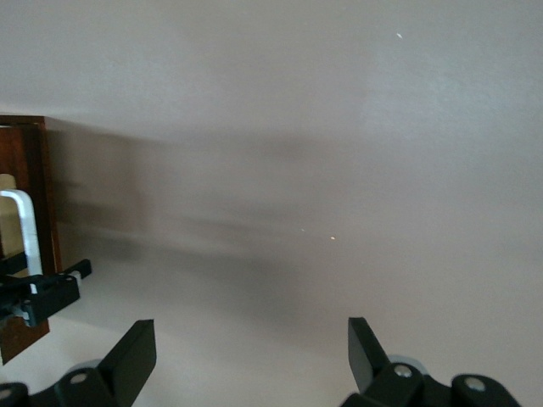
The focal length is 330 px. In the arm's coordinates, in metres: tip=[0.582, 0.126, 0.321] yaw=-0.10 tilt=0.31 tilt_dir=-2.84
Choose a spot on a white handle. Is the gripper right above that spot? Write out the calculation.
White handle: pixel (21, 198)
Spot straight below the gripper: (327, 195)
Gap right in the image ≈ -0.361 m
Gap up in the image ≈ 0.013 m
Image right, in the arm's axes = (cos(yaw), sin(yaw)) = (cos(-0.10), sin(-0.10)) = (0.995, -0.100)
Image up, in the arm's axes = (-sin(yaw), cos(yaw)) = (0.100, 0.995)
Move = gap right * image right + gap up * image up = -0.361 * (0.995, -0.100) + 0.013 * (0.100, 0.995) = (-0.358, 0.049) m
Target = tip + move = (0.582, 0.126) + (-0.358, 0.049) = (0.224, 0.175) m
Distance to move = sqrt((-0.358)^2 + 0.049^2) = 0.361 m
Lined up (within 0.02 m)? 0.361 >= 0.02, so no
